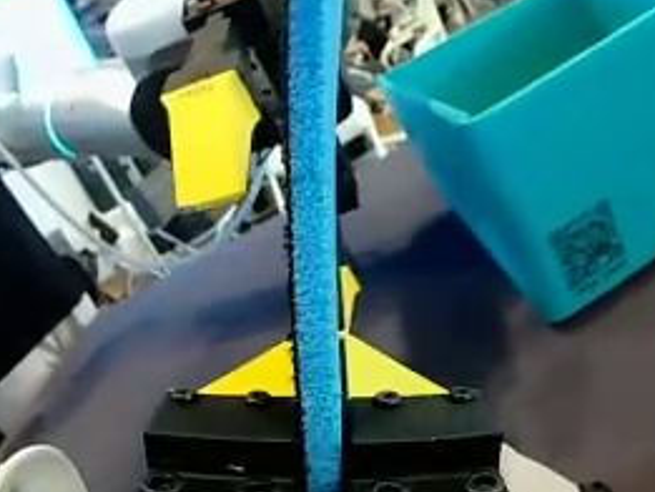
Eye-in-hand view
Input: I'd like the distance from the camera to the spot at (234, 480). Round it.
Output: 3 in.
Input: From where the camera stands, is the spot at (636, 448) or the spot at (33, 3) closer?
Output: The spot at (636, 448).
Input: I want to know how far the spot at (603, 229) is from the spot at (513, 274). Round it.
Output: 3 in.
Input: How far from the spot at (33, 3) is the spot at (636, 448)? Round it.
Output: 82 in.
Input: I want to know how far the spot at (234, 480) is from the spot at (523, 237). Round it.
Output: 9 in.
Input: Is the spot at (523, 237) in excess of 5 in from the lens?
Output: Yes.
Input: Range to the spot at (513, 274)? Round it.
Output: 14 in.
